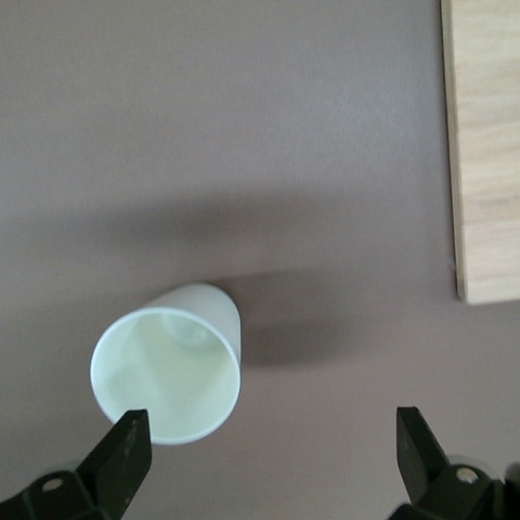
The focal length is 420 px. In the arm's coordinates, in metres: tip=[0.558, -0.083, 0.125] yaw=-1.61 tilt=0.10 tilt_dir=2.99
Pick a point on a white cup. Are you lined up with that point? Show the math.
White cup: at (166, 360)
Where the gripper would land: (284, 309)
Error right in the picture ≈ -0.073 m
Error up in the picture ≈ -0.022 m
Picture right, in the arm's axes = (cos(yaw), sin(yaw)) = (cos(-1.61), sin(-1.61)) = (-0.039, -0.999)
Picture up, in the arm's axes = (-sin(yaw), cos(yaw)) = (0.999, -0.039)
Move = error right × picture right + error up × picture up = -0.073 × (-0.039, -0.999) + (-0.022) × (0.999, -0.039) = (-0.019, 0.074) m
New position = tip + move = (0.558, -0.083) + (-0.019, 0.074) = (0.539, -0.009) m
Length of the move = √((-0.019)² + 0.074²) = 0.076 m
Lined up (within 0.02 m)? 0.076 ≥ 0.02, so no
